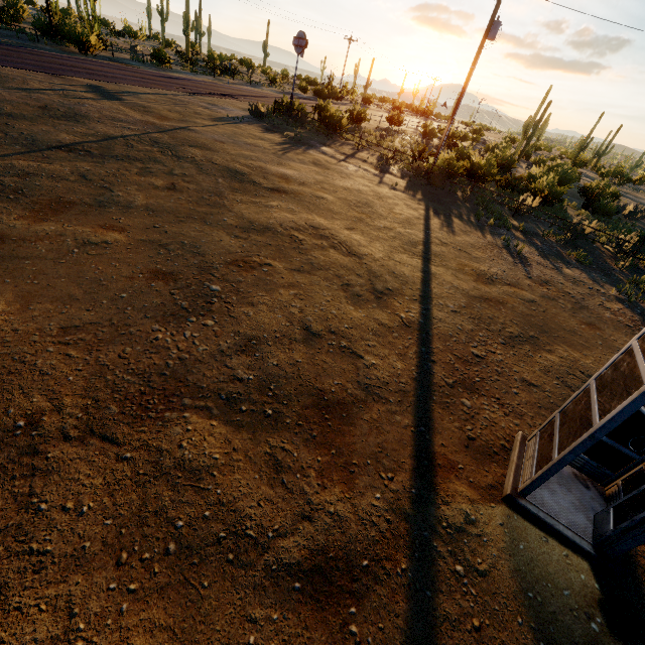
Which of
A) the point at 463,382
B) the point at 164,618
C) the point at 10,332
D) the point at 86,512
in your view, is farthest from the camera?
the point at 463,382

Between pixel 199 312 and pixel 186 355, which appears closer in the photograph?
pixel 186 355

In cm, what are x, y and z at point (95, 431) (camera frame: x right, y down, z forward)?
(-233, 112, 330)

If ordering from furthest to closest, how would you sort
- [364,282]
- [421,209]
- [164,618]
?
[421,209], [364,282], [164,618]

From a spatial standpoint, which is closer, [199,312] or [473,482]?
[473,482]

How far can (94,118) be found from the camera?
11633 mm

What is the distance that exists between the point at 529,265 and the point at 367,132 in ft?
71.7

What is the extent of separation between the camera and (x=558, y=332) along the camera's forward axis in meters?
7.64

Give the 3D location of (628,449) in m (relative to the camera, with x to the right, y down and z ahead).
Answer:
(3.56, 1.48, 3.75)

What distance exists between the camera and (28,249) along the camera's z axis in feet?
17.5

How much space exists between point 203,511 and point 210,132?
15.3 m

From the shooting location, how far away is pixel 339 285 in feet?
22.2

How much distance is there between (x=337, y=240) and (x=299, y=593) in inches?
289

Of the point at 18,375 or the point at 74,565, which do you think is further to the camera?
the point at 18,375

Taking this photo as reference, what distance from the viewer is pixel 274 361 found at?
15.2 feet

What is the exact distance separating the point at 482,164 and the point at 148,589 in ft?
78.3

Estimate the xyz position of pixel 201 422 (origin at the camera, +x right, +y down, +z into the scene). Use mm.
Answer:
(-1374, 1134, 3648)

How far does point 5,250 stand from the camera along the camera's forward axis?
5.20m

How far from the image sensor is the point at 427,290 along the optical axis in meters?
7.54

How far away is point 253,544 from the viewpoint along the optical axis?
2.85 metres

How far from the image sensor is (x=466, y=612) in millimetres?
2840

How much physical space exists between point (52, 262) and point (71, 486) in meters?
4.03

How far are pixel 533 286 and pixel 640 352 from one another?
7.27 metres
